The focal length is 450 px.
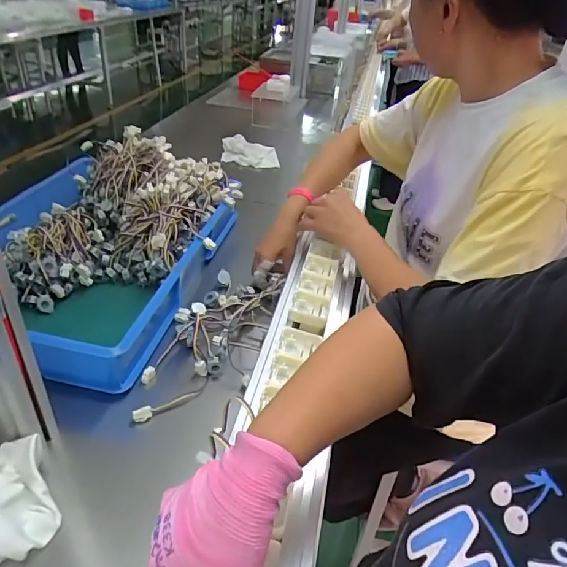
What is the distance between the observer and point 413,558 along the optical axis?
239 millimetres

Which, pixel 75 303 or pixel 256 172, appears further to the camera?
pixel 256 172

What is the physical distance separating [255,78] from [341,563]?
6.800 ft

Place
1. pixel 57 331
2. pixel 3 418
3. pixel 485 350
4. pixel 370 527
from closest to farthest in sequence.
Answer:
1. pixel 485 350
2. pixel 3 418
3. pixel 57 331
4. pixel 370 527

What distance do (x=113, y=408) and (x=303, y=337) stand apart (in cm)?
31.1

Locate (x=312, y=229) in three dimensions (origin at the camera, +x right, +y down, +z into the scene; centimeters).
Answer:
(4.9, -9.1, 76.8)

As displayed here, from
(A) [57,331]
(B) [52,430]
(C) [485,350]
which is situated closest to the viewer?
(C) [485,350]

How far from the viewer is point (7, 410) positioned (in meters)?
0.531

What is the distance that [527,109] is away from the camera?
21.49 inches

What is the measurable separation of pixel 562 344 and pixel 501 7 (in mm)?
476

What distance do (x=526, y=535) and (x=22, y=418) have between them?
1.759ft

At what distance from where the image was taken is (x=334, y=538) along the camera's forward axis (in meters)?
1.344

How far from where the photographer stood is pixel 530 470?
0.218m

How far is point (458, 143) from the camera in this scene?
0.654 m

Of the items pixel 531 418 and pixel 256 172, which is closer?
pixel 531 418

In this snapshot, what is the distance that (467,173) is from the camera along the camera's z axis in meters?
0.627

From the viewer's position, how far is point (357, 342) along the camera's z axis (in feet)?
1.155

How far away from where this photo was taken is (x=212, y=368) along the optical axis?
0.695 meters

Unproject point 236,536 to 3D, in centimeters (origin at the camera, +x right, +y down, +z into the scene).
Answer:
(-2.8, 15.3, 27.3)

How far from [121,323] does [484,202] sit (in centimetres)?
62.8

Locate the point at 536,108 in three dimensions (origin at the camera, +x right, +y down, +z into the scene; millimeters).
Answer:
(302, -208, 537)

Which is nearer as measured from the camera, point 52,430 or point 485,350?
point 485,350

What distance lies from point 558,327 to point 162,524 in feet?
0.895
